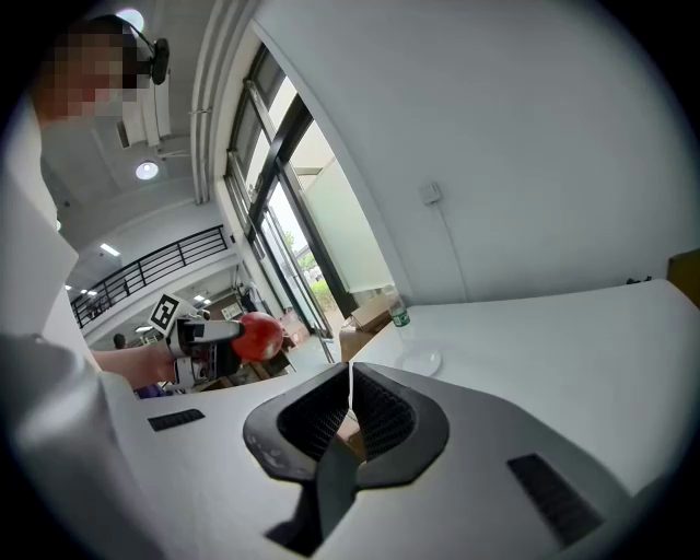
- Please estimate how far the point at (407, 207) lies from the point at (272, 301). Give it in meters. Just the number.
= 3.605
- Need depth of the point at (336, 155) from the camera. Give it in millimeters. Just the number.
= 818
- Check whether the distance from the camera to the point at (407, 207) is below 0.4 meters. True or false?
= false
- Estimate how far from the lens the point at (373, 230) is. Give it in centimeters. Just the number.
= 87.5
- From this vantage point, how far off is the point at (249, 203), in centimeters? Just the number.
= 261.7
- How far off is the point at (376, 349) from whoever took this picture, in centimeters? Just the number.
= 60.8
